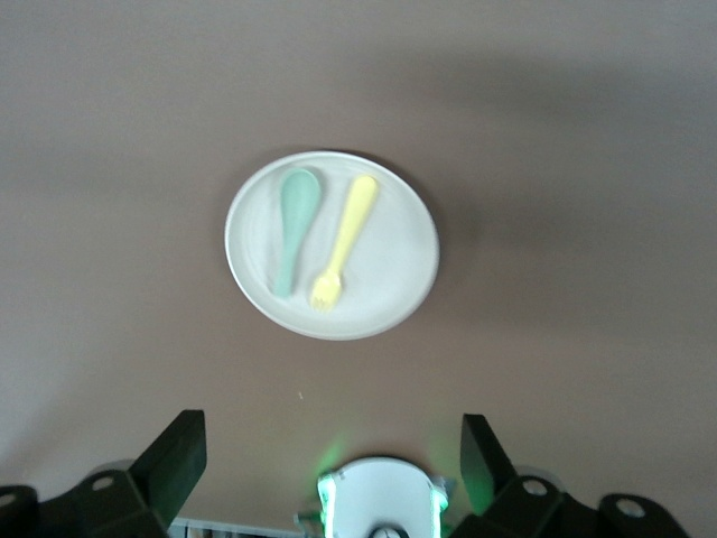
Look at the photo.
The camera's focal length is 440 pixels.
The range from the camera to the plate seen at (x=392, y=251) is 0.427 meters.
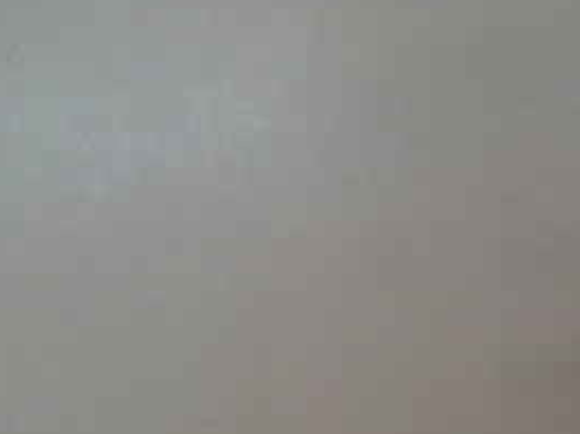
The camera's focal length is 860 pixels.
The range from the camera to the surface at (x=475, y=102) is 0.616 meters.
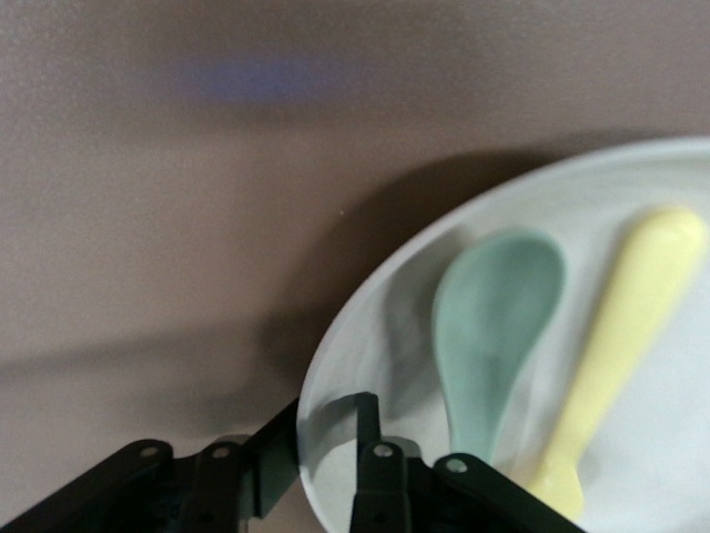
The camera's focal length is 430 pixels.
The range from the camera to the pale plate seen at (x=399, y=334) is 0.137 meters.
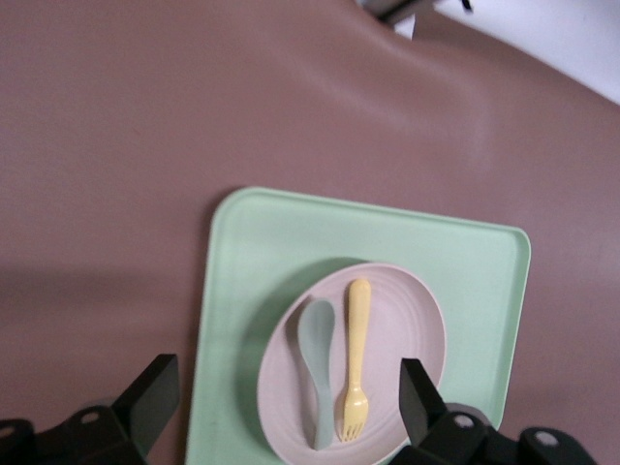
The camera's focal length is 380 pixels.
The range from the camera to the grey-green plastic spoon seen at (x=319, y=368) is 0.325 meters.
